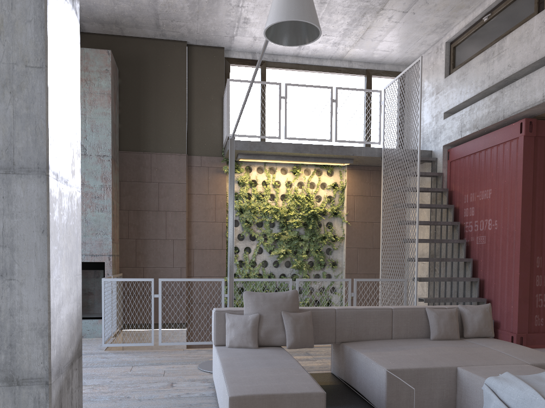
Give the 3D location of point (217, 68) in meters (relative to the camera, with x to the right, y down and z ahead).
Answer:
(-0.99, -2.43, 9.13)

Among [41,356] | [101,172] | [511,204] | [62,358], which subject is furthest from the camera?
[101,172]

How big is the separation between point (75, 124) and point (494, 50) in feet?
22.1

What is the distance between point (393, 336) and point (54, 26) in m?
4.19

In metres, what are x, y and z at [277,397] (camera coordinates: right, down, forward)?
(0.03, 1.27, 2.98)

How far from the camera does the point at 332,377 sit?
480 centimetres

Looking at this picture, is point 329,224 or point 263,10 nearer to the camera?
point 263,10

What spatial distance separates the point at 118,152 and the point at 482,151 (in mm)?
5944

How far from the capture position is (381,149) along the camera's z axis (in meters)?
8.59

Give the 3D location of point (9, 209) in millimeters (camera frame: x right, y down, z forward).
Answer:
(-893, 20, 1633)

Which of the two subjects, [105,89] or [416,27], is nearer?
[105,89]

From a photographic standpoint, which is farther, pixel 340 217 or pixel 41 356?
pixel 340 217

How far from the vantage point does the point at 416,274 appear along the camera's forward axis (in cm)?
692

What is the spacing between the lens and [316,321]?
473cm

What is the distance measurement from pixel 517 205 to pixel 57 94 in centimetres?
626

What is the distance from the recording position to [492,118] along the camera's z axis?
7101mm

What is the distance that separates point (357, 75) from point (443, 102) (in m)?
1.94

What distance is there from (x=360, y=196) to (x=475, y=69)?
2875mm

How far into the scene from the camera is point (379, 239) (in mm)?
9268

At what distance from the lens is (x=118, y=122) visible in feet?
28.1

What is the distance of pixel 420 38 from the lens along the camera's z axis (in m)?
8.75

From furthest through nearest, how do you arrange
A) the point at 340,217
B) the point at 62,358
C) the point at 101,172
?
1. the point at 340,217
2. the point at 101,172
3. the point at 62,358

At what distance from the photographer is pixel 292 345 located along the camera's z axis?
170 inches
